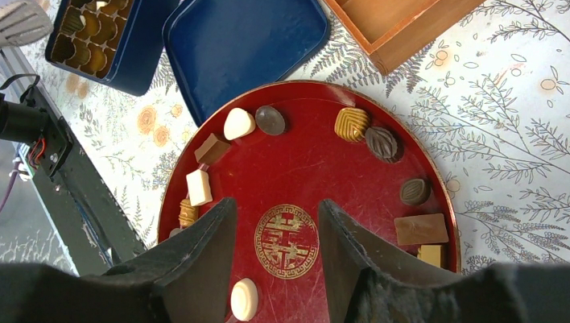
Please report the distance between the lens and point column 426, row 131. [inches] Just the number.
11
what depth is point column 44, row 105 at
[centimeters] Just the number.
60
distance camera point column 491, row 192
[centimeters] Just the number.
26
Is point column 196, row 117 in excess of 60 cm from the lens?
No
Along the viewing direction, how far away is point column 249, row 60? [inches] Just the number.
15
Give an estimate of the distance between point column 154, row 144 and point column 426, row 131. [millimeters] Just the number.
329
